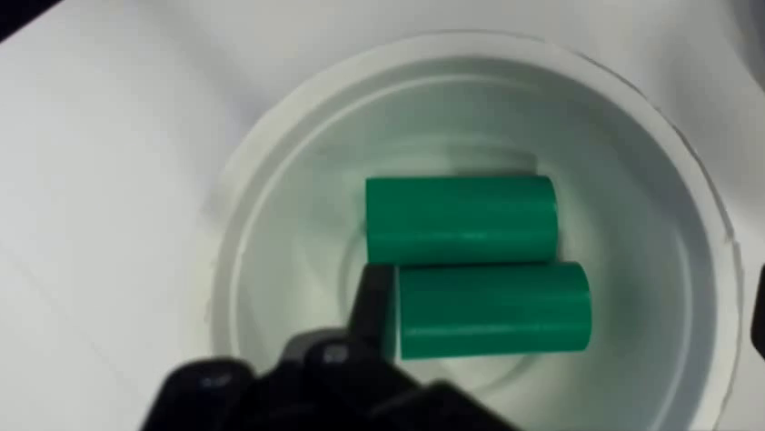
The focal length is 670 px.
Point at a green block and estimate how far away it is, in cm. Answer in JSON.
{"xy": [493, 309], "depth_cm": 21.0}
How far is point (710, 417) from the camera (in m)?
0.192
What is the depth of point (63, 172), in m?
0.224
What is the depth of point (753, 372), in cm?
25.8
